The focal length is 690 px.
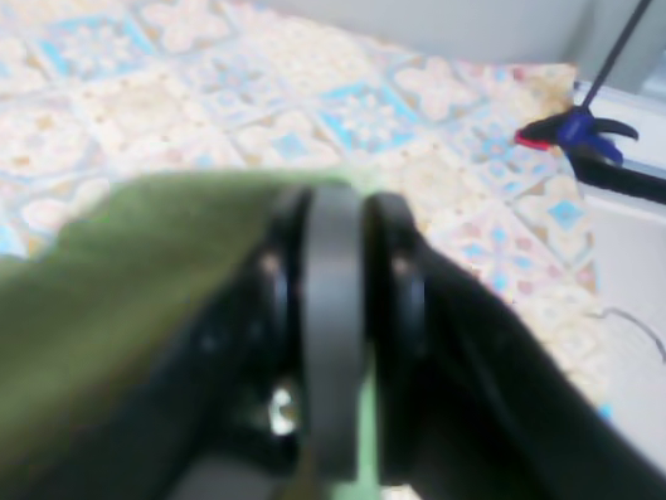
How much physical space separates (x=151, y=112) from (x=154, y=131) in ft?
0.078

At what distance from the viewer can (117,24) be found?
63.3 centimetres

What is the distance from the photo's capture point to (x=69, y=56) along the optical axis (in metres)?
0.594

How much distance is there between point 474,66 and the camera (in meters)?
0.705

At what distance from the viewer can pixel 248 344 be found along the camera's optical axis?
8.4 cm

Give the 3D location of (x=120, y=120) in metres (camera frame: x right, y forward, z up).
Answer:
(-0.170, 0.560, 0.103)

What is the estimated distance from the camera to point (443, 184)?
59.4cm

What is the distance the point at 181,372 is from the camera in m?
0.079

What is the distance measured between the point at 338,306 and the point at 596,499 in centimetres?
4.6

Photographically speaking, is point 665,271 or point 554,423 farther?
point 665,271

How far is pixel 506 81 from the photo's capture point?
70.3 cm

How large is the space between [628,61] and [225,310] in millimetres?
679

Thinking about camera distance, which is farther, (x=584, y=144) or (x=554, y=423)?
(x=584, y=144)

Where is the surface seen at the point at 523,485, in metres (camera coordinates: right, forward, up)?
(0.018, 0.064, -0.022)

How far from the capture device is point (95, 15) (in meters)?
0.634

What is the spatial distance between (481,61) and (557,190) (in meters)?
0.167

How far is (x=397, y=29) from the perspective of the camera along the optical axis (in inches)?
27.00

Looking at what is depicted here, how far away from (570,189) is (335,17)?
0.927 feet

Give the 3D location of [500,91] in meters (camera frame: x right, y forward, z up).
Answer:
(0.168, 0.691, 0.158)

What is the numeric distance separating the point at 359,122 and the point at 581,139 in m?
0.207
